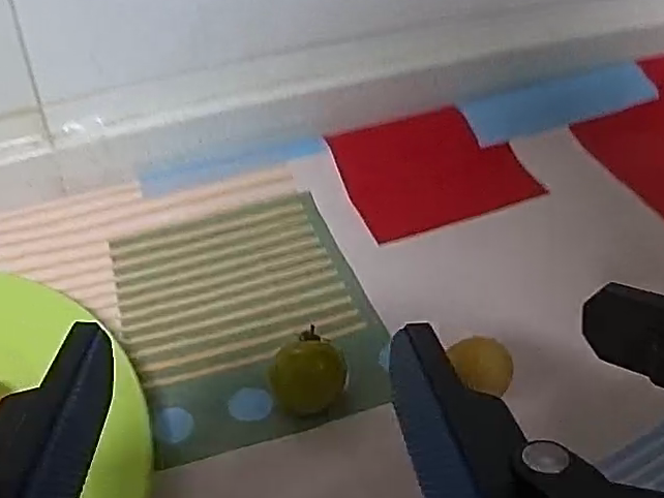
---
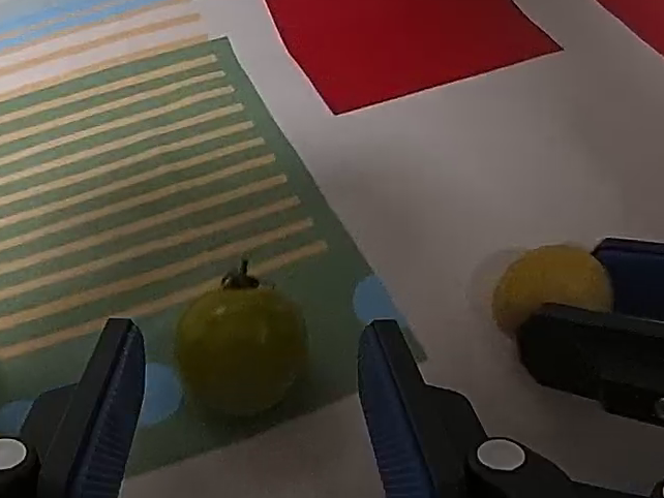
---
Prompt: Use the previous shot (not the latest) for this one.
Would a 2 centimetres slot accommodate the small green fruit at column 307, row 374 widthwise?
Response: No

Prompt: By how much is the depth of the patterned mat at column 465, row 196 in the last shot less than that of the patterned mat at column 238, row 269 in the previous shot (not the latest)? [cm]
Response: 11.8

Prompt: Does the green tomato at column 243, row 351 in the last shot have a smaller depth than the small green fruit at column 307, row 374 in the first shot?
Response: Yes

